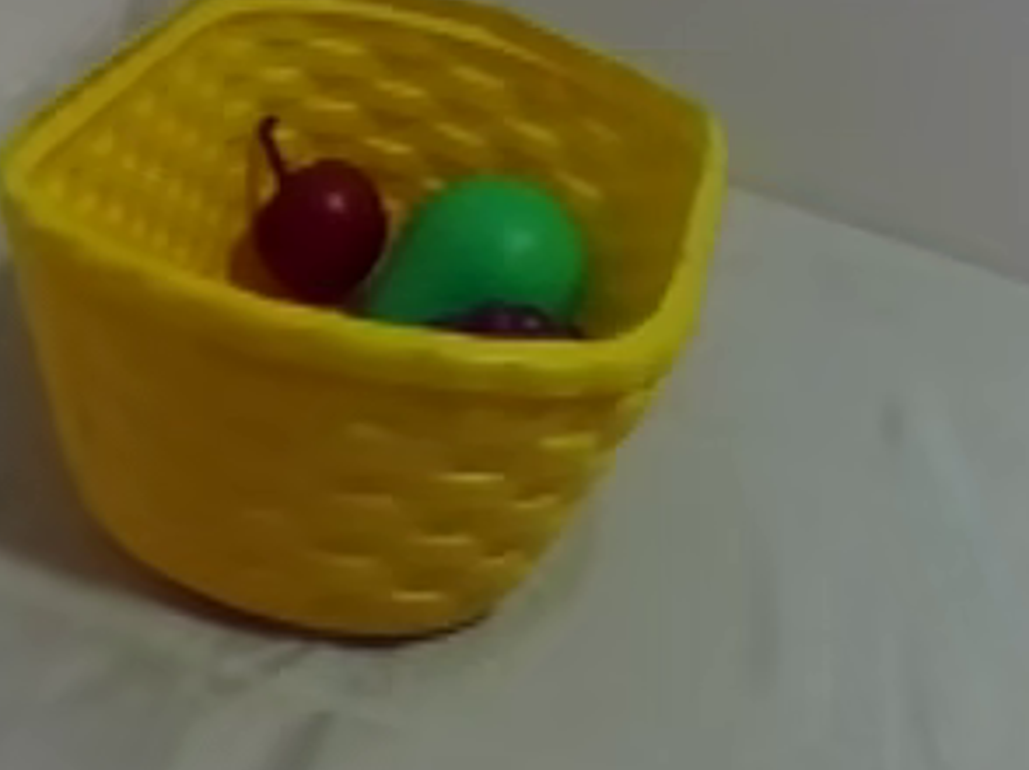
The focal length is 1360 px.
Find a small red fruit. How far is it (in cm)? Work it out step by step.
Position in the image: (323, 229)
Endpoints: (269, 274), (340, 158)
Span in pixels = √((340 - 269)² + (274 - 158)²) = 136 px
Physical span ≈ 4.7 cm
Distance = focal length · physical span / span in pixels = 1360 · 4.7 / 136 = 47.0 cm
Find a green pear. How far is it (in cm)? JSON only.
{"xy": [488, 246], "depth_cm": 41.7}
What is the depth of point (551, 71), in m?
0.45
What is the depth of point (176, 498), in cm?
31.1
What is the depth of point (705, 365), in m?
0.52
